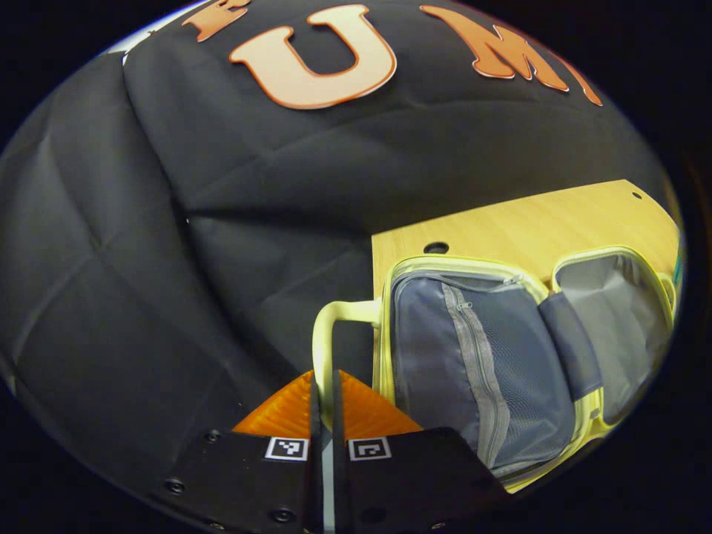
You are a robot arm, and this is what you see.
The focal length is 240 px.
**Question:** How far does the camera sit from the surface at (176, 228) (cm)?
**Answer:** Looks like 40.9 cm.

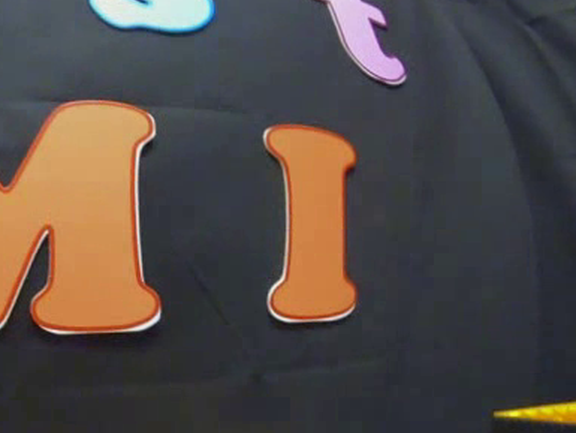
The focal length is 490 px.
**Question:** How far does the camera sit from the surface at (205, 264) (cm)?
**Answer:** Looks like 61.7 cm.

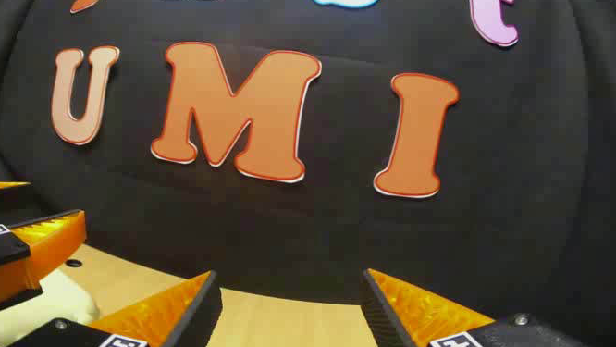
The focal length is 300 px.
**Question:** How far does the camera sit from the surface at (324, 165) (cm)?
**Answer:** Looks like 64.6 cm.

